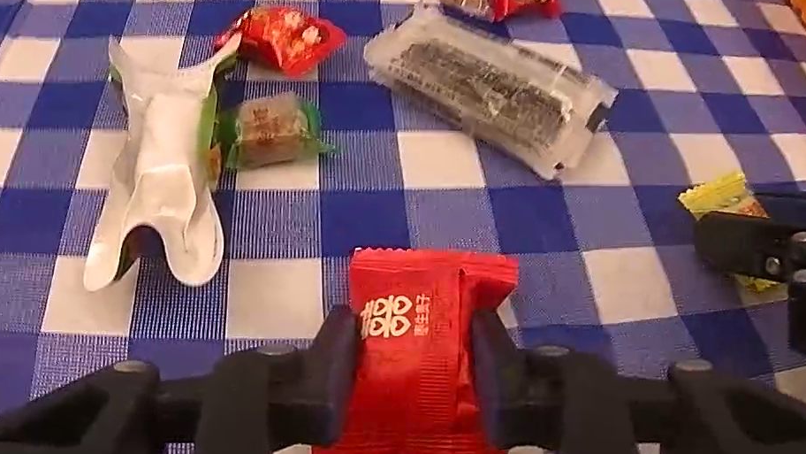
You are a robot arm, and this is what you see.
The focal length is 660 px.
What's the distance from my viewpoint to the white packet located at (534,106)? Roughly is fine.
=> About 23 cm from the camera.
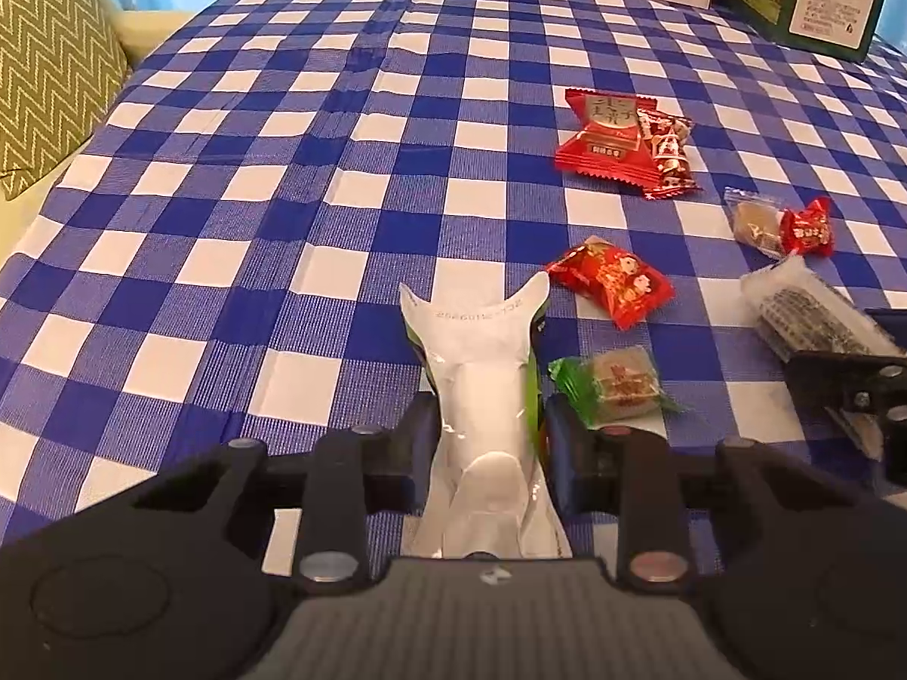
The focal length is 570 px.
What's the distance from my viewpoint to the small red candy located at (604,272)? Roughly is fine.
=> About 21 cm from the camera.
